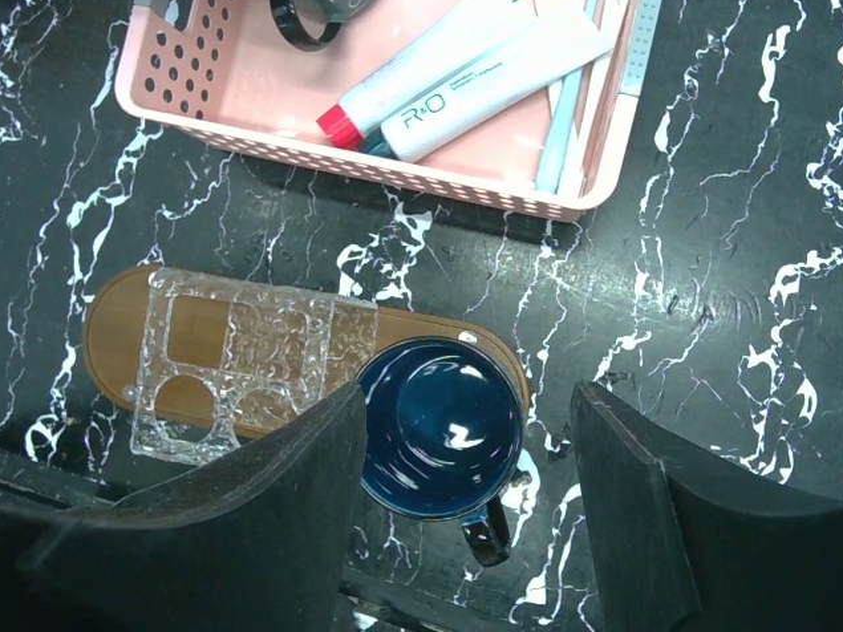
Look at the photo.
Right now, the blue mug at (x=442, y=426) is 20 cm from the gripper tips.
